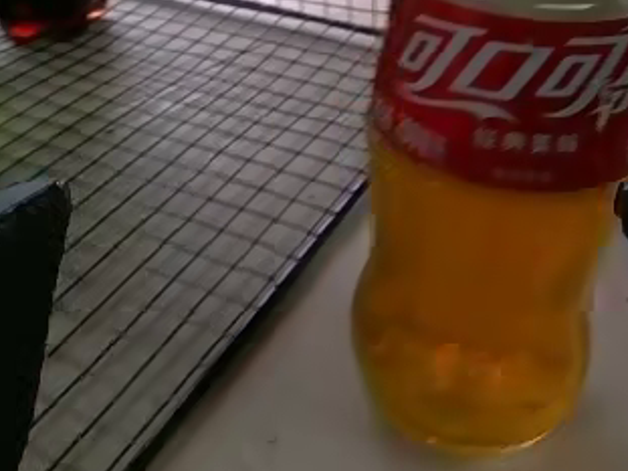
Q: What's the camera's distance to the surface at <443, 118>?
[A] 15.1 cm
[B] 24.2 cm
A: [A]
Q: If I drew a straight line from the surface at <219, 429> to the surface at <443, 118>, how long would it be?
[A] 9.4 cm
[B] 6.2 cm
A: [A]
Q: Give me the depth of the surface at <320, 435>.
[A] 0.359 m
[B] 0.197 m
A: [B]
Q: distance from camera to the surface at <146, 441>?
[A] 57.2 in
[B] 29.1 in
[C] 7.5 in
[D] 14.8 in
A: [C]
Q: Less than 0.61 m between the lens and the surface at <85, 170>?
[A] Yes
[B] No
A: [A]
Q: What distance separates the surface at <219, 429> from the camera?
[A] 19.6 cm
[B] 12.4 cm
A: [A]
